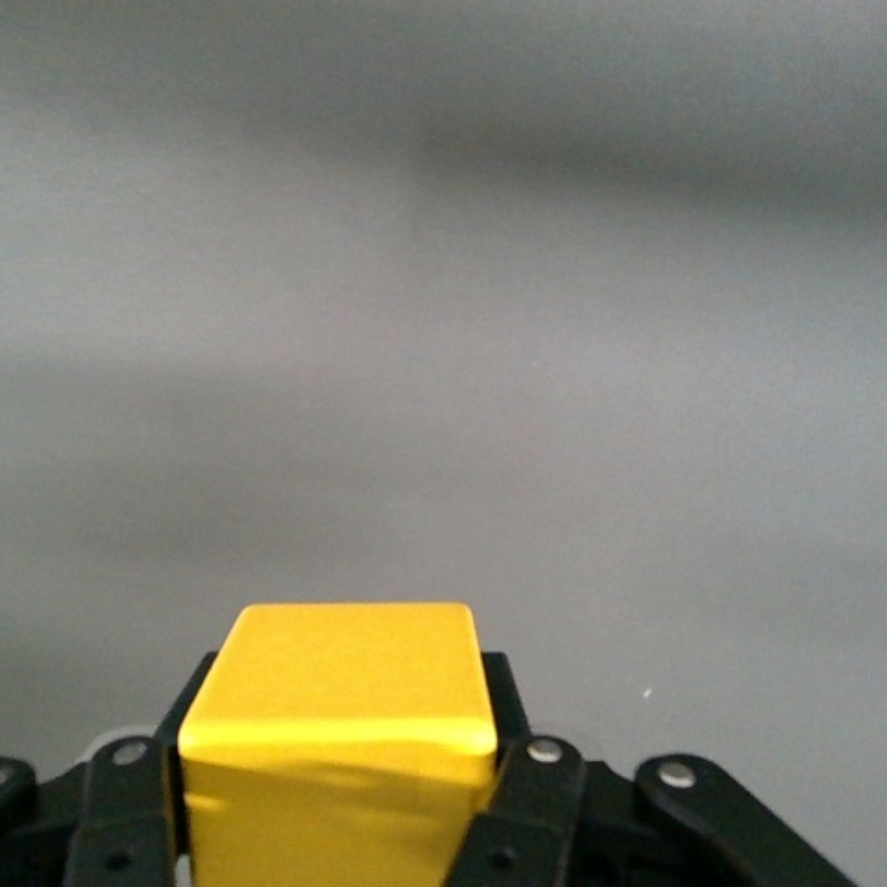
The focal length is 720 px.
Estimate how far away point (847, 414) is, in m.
0.42
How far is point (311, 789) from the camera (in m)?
0.11
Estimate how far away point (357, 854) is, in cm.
11.2
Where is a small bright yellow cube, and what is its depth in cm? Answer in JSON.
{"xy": [339, 738], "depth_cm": 10.9}
